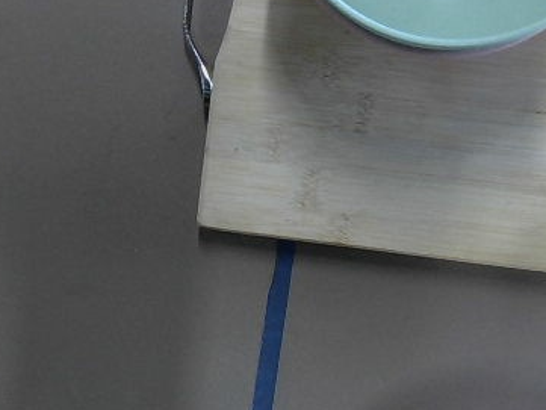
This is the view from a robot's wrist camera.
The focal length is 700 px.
Q: If I'm looking through this camera, how far away is the point at x=209, y=319 in cm? Roughly is fine. Digits only.
A: 34
Q: Give me the depth of the point at x=436, y=79. I need it in cm. Roughly is fine. Digits only.
A: 33
Q: How far off is the point at x=294, y=223 from whoever took this picture in cm? Roughly is fine. Digits only.
A: 33
Q: From the camera, how far is the point at x=212, y=259 in cm? Roughly is fine. Digits only.
A: 34
Q: What's the camera's distance to the point at x=413, y=206 in cm? Roughly is fine. Digits only.
A: 33
Q: Could you work out the distance between the point at x=212, y=259 and the point at x=215, y=85 in cm? Roughly is fine. Digits only.
A: 8
